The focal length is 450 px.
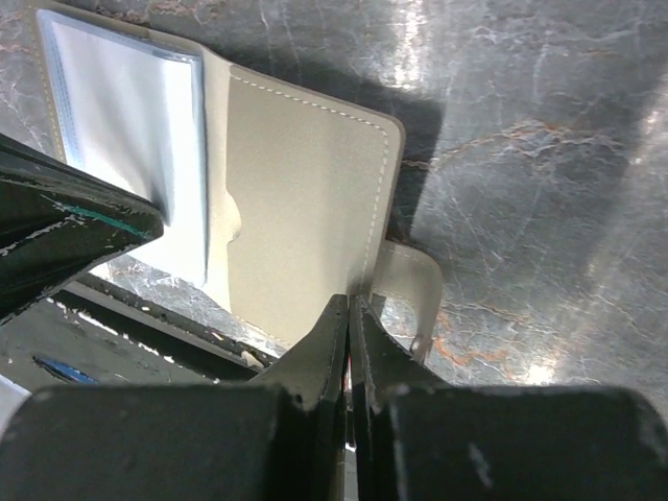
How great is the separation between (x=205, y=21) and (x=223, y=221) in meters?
0.068

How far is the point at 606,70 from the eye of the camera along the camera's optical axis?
10.2 cm

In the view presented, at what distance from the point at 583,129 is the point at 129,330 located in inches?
9.72

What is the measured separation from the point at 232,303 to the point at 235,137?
0.236 ft

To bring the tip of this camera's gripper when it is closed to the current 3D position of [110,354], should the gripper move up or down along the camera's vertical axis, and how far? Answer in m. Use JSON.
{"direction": "down", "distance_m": 0.046}

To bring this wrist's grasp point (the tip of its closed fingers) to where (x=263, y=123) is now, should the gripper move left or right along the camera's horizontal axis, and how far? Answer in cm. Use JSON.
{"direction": "left", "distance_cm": 2.8}

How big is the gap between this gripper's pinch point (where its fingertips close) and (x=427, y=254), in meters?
0.030

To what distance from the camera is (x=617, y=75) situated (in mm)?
101

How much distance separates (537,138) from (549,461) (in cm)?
10.3

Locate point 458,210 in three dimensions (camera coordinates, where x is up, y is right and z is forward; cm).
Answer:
(1.2, 3.8, 13.4)

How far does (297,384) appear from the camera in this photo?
0.254 ft

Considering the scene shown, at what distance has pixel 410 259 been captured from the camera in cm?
14.6

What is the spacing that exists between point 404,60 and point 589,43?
4.5 cm

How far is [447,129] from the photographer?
0.125 metres

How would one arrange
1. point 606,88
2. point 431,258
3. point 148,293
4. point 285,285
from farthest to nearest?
1. point 148,293
2. point 285,285
3. point 431,258
4. point 606,88

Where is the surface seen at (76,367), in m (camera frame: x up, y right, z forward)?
(-0.079, -0.172, 0.308)

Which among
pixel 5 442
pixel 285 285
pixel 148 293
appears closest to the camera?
pixel 5 442

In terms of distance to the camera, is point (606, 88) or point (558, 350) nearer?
point (606, 88)

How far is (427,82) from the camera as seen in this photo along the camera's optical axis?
0.122 m

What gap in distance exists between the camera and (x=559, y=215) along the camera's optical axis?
121mm

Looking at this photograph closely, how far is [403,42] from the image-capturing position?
12.1 cm

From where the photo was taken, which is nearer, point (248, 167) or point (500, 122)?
point (500, 122)

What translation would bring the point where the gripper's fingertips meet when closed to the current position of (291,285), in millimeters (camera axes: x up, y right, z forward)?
(5, -21, 16)

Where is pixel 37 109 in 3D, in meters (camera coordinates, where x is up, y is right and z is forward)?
(0.064, -0.133, 0.208)

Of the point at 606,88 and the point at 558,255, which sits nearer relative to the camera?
the point at 606,88

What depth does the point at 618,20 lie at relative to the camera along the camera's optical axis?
0.317ft

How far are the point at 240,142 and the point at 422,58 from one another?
65 mm
